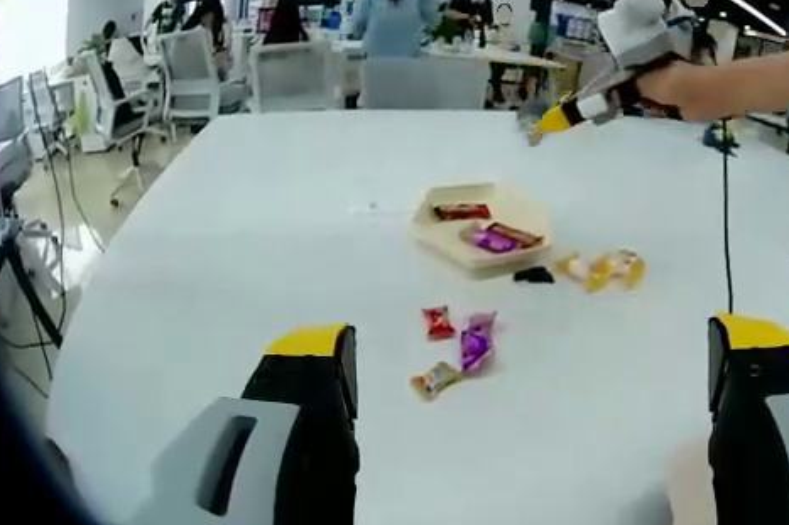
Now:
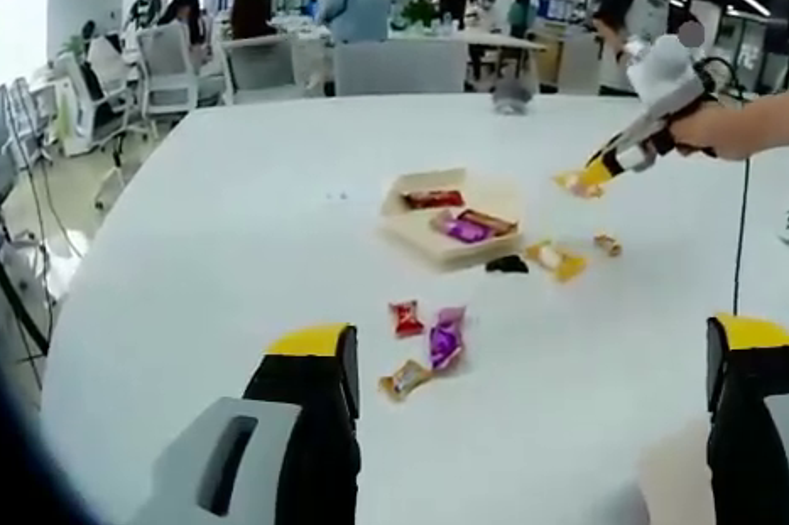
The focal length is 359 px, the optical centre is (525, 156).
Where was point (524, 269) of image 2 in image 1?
[550, 279]
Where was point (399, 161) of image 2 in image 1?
[428, 174]
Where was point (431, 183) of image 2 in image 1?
[460, 196]
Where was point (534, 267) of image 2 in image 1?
[562, 278]
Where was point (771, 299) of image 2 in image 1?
[786, 312]
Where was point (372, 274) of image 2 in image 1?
[403, 280]
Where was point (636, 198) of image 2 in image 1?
[654, 211]
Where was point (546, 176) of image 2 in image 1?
[571, 192]
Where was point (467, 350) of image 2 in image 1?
[497, 353]
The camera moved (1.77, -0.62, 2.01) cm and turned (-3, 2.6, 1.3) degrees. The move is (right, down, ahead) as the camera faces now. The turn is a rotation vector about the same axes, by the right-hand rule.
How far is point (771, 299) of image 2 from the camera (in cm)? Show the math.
Same point in image 1: (786, 312)
Lens distortion: too large to triangulate
Depth by eye ≈ 41.4 cm
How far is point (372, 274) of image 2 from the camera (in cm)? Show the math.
Same point in image 1: (403, 280)
Lens distortion: too large to triangulate
Depth by eye ≈ 37.8 cm
